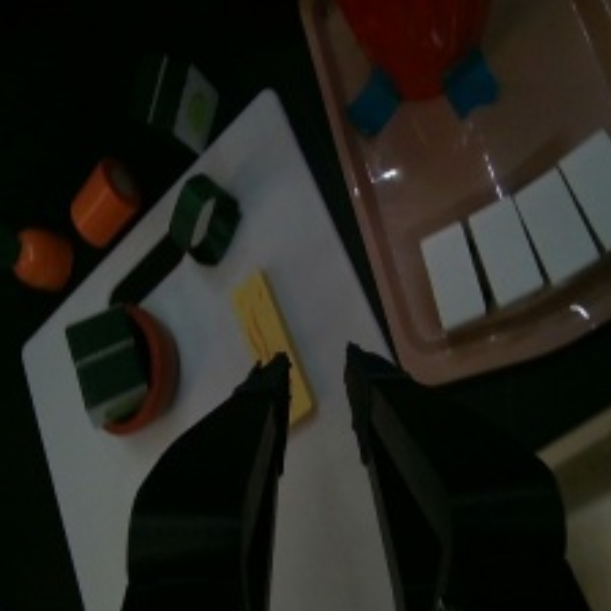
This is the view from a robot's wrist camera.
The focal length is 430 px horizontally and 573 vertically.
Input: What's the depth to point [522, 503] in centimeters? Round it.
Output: I'd estimate 7 cm.
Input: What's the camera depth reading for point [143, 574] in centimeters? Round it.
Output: 7 cm.
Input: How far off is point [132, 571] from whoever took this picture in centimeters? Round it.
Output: Its depth is about 7 cm.
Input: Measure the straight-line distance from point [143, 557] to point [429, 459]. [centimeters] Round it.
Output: Roughly 5 cm in a straight line.
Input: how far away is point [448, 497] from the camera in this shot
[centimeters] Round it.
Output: 7 cm from the camera.
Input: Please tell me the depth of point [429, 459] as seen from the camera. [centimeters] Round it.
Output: Somewhere near 8 cm.
